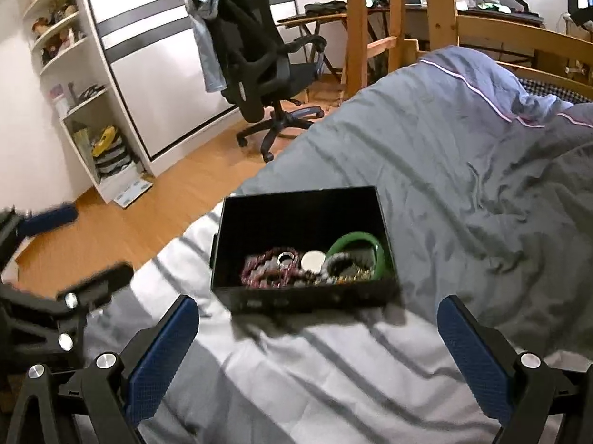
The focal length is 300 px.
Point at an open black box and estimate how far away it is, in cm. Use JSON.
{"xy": [301, 296], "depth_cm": 27.4}
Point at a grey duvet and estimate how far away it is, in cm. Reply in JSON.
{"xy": [510, 178], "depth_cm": 37.5}
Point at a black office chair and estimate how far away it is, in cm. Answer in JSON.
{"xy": [258, 63], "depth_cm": 128.2}
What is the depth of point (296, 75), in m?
1.442
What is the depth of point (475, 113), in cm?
48.5
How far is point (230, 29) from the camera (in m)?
1.193
